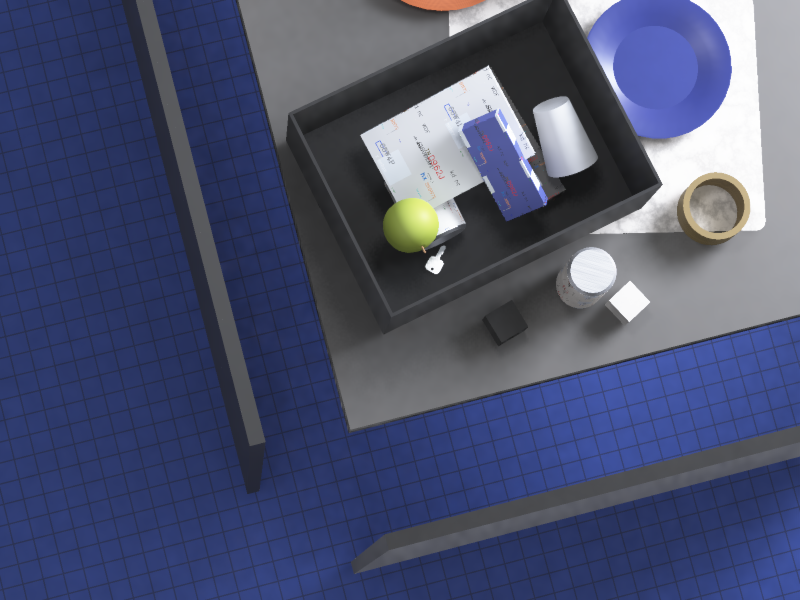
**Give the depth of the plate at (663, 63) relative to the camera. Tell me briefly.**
It's about 334 cm away.

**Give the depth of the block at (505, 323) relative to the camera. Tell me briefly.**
It's about 323 cm away.

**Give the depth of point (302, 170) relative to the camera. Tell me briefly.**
It's about 327 cm away.

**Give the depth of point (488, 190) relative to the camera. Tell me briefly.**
It's about 330 cm away.

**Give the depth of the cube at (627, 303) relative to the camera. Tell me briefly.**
It's about 325 cm away.

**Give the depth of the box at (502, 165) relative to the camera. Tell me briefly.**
It's about 317 cm away.

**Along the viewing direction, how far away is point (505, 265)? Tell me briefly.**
Estimated at 316 cm.

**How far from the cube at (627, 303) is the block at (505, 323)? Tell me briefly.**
I get 17 cm.

